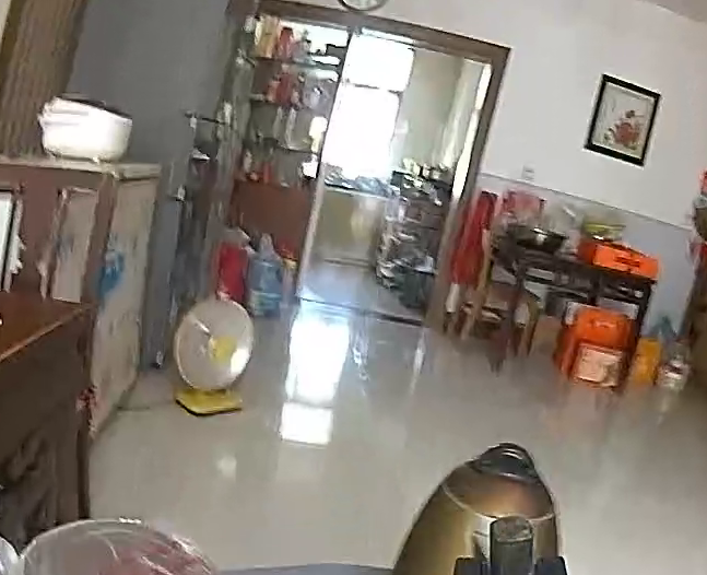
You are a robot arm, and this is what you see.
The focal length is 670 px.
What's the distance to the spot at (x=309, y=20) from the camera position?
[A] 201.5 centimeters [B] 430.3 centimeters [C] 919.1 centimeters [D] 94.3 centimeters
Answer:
[B]
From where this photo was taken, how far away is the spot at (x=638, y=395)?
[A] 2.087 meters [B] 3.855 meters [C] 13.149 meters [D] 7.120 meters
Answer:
[B]
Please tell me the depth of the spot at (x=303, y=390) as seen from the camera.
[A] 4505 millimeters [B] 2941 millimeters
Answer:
[B]
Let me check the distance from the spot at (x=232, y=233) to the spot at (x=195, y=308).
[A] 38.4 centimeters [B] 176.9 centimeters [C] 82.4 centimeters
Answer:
[B]
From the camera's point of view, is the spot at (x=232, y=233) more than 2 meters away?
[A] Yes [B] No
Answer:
[A]
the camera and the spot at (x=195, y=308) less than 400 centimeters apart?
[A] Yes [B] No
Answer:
[A]
